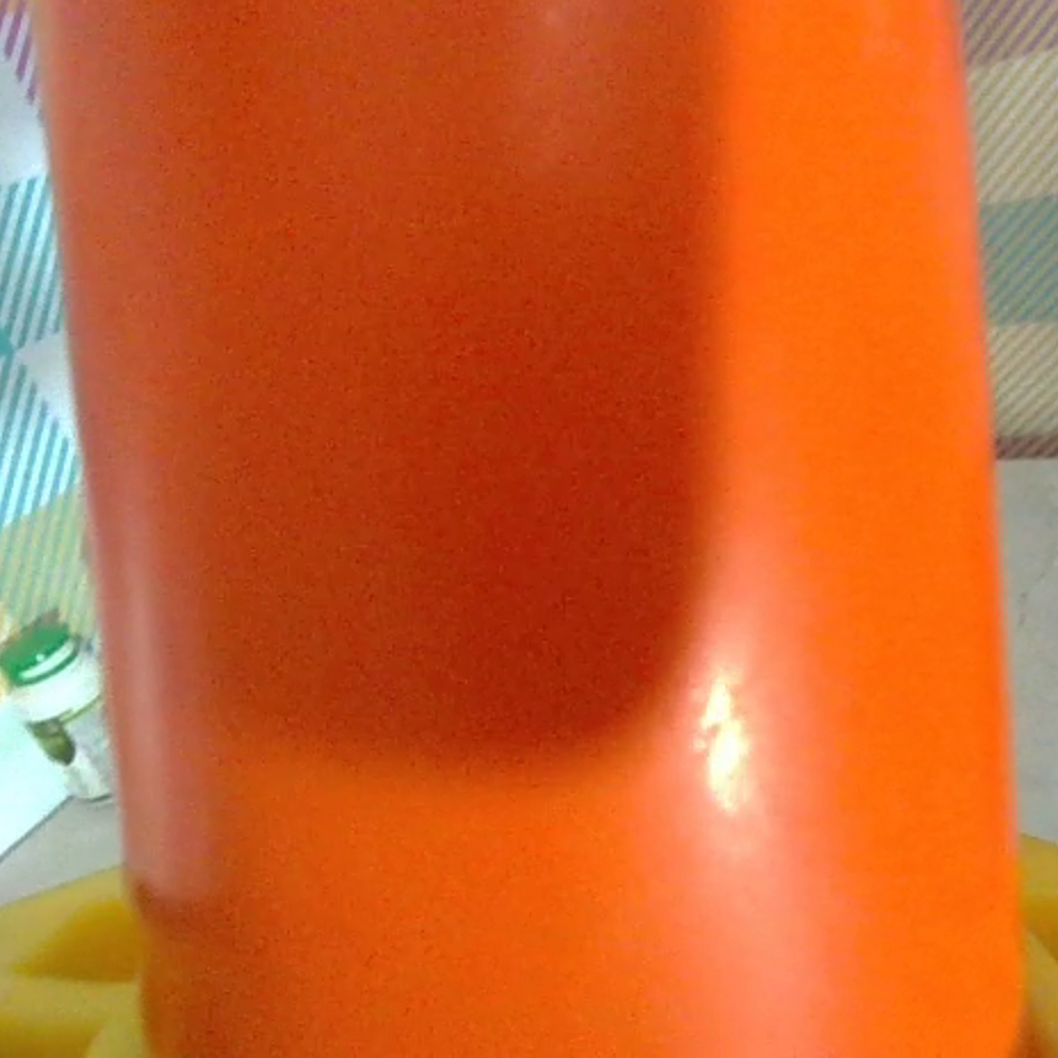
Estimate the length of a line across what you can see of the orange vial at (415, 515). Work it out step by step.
Real span ≈ 5.4 cm
Endpoints: (91, 531), (993, 487)
Apparent span = √((993 - 91)² + (531 - 487)²) = 903 px
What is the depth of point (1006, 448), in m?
0.687
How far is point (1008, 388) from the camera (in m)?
0.664
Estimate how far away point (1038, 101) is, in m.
0.565
